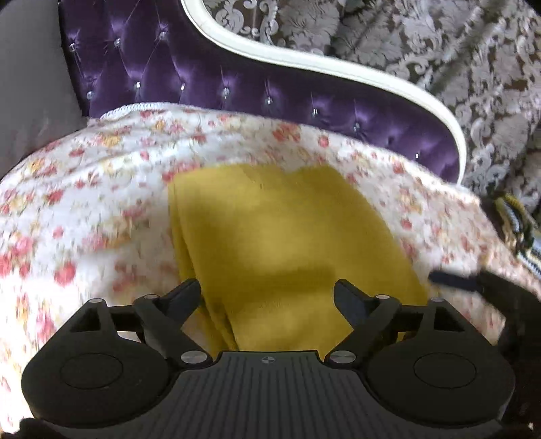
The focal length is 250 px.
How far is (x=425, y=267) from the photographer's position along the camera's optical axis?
0.269m

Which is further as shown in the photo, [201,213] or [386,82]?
[386,82]

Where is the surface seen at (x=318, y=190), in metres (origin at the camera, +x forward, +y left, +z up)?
(0.261, -0.055, 0.036)

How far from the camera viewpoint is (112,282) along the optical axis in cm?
16.1

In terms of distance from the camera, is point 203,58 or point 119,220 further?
point 203,58

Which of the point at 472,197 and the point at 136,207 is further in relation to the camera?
the point at 472,197

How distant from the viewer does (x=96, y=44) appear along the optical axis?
0.305 meters

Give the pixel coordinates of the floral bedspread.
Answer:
[85,209]

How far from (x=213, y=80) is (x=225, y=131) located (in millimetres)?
151

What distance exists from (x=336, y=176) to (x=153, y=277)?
8.98 inches

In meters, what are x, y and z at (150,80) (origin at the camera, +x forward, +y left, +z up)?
(0.399, 0.231, 0.288)

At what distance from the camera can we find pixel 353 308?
0.331ft

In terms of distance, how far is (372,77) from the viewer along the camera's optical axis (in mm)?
438

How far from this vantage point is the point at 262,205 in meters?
0.232

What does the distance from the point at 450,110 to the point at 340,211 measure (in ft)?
1.775

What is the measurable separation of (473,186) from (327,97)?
0.568 m

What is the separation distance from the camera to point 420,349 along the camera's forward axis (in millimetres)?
56

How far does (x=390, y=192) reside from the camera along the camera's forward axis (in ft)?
1.254

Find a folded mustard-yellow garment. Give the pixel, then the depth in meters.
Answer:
(287, 236), 0.209 meters
